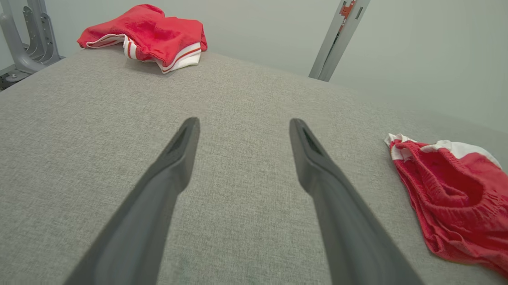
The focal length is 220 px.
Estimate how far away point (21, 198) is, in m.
0.167
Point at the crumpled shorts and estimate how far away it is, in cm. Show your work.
Location: (145, 36)
Opposite edges: (104, 22), (201, 52)
Size in pixels = √((201 − 104)² + (52 − 22)²) = 102 px
Actual size ≈ 18.6 cm
Depth = focal length × actual size / size in pixels = 220 × 18.6 / 102 = 40.1 cm
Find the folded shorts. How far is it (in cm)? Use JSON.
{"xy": [456, 184], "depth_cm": 21.1}
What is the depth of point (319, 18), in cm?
67.3
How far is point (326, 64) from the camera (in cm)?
75.0
